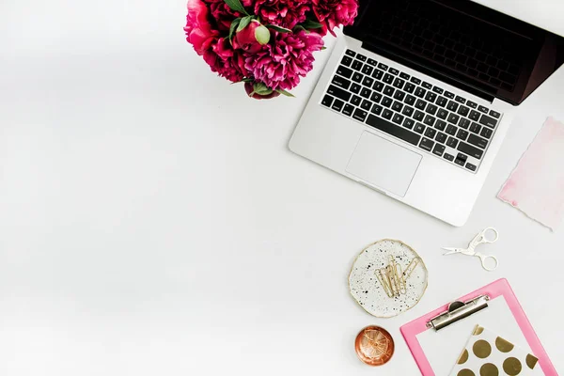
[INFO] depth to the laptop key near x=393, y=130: 45 in
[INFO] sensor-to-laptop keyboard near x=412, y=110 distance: 45 in
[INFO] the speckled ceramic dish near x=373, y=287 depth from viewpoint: 45 in
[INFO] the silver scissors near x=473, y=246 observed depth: 44 in
